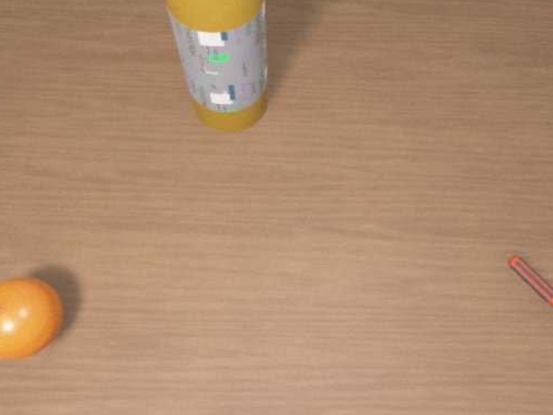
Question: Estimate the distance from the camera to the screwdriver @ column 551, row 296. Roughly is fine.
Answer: roughly 18 inches

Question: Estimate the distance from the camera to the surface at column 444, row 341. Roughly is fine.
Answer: roughly 18 inches

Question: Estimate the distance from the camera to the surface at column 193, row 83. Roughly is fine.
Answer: roughly 20 inches

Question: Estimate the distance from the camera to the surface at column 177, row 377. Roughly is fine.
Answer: roughly 18 inches

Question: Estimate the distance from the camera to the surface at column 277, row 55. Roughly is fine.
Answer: roughly 24 inches

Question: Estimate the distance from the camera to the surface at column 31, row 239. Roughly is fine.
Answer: roughly 20 inches

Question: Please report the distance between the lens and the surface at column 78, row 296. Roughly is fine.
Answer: roughly 19 inches

